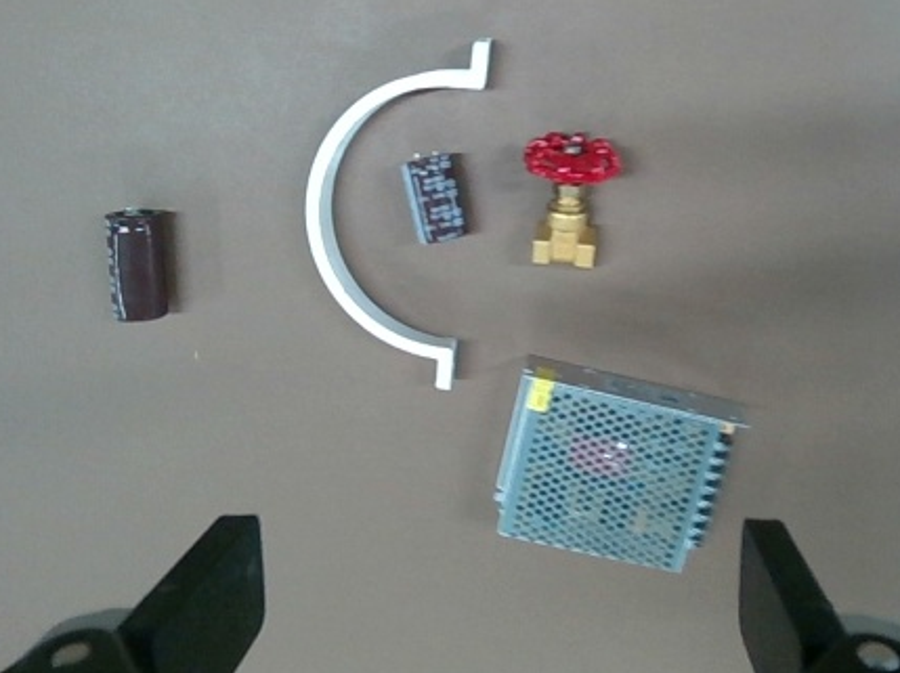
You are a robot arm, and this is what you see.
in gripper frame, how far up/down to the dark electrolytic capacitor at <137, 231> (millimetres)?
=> up: 50
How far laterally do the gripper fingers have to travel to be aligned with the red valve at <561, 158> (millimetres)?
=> right: 15
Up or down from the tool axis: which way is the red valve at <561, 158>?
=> up
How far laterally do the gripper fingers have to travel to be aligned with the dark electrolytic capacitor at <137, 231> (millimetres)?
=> left: 226
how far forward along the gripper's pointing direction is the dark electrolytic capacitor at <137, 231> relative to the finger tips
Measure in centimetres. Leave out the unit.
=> 30.0
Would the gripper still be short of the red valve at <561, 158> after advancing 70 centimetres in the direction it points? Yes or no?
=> no
